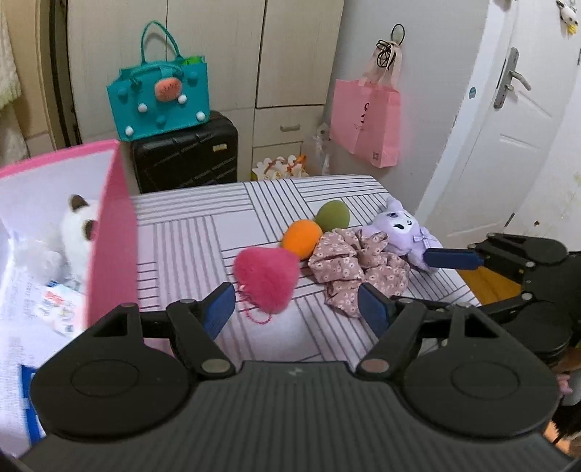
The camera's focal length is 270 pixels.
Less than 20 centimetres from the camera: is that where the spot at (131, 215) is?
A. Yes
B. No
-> B
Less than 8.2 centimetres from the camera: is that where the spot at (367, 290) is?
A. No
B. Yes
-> A
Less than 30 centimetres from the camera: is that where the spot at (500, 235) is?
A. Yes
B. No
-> A
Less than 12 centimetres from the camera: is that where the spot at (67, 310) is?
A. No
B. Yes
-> A
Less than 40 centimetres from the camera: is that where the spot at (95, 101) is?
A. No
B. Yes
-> A
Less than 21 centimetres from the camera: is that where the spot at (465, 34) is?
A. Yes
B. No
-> B
